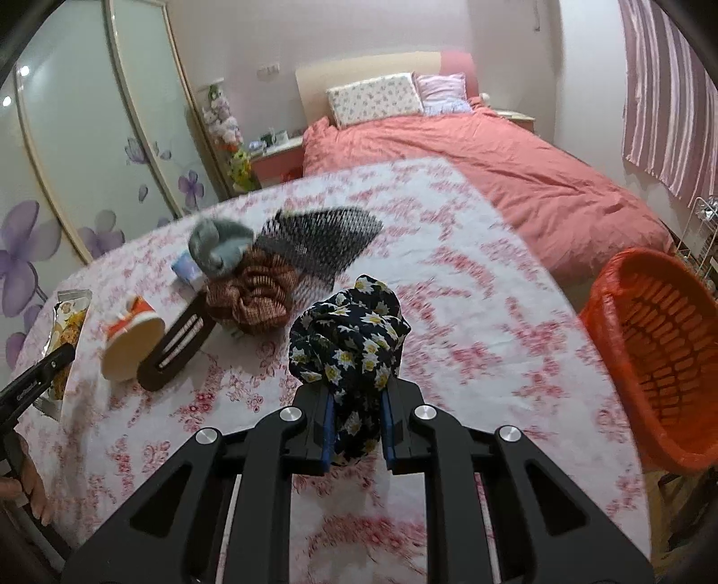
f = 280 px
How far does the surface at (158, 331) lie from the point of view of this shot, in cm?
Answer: That's 20.8 cm.
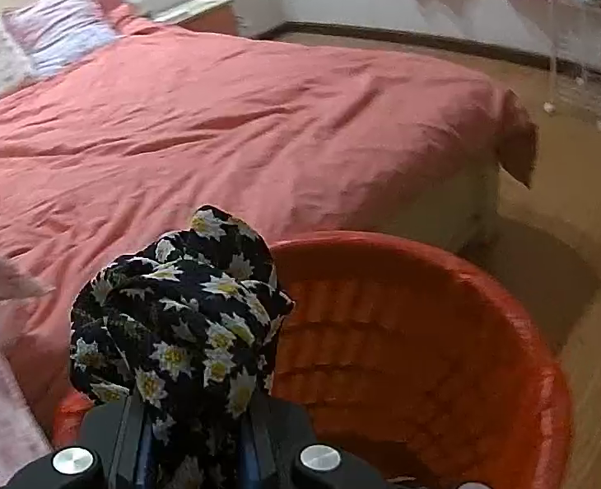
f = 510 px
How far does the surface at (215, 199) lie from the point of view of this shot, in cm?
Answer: That's 87.3 cm.
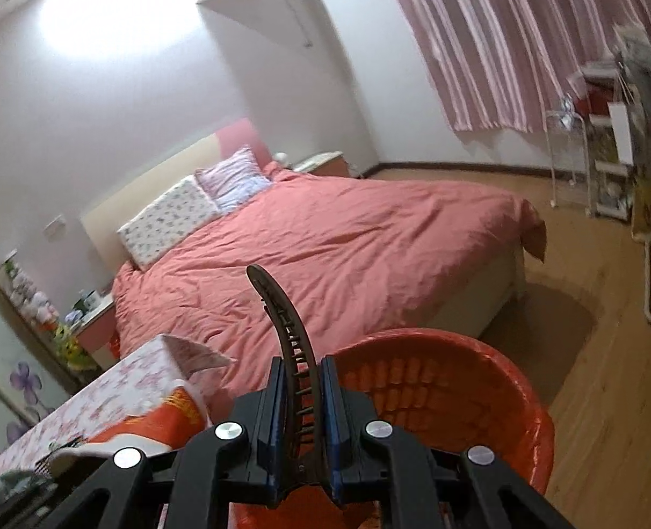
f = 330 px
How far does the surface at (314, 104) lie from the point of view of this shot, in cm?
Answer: That's 271.1 cm.
